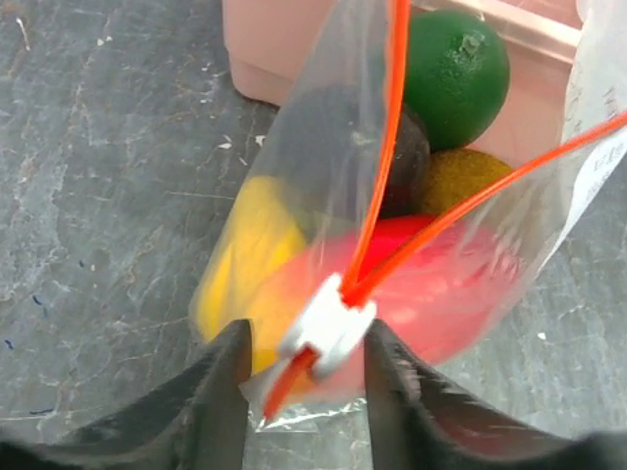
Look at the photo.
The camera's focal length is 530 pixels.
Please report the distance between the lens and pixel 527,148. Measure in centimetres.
34.1cm

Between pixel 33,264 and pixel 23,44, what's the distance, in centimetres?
17.8cm

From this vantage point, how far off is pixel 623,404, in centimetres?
32.8cm

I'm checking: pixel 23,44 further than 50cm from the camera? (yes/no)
No

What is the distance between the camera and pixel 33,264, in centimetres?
30.6cm

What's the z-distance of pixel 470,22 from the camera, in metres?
0.234m

